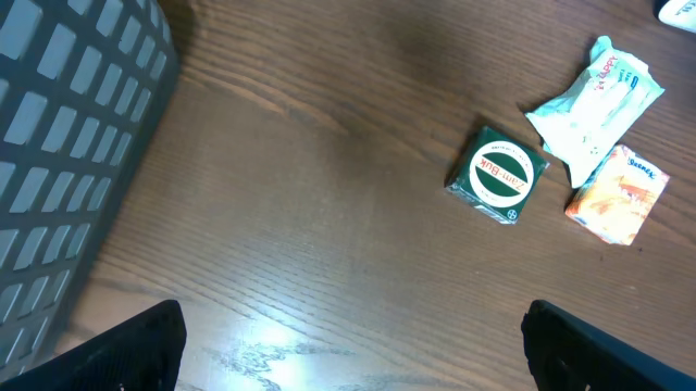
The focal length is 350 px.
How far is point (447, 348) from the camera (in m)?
0.310
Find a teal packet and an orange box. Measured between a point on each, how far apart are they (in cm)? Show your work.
Teal packet: at (494, 180), depth: about 29.6 cm
Orange box: at (614, 200), depth: about 29.7 cm
Difference in the image plane: about 10.5 cm
Depth difference = 29.7 - 29.6 = 0.1 cm
Distance = sqrt(difference in the image plane^2 + depth difference^2) = sqrt(10.5^2 + 0.1^2) = 10.5 cm
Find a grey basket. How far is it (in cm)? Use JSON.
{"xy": [90, 63], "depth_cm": 19.5}
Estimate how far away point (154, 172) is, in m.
0.309
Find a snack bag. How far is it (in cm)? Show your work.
Location: (581, 123)
Edge pixels: (551, 152), (640, 60)
Size in pixels = sqrt((640 - 551)^2 + (152 - 60)^2) = 128 px
Actual size: about 11.1 cm
Distance from the camera = focal length * actual size / size in pixels = 350 * 11.1 / 128 = 30.4 cm
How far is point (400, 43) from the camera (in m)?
0.328
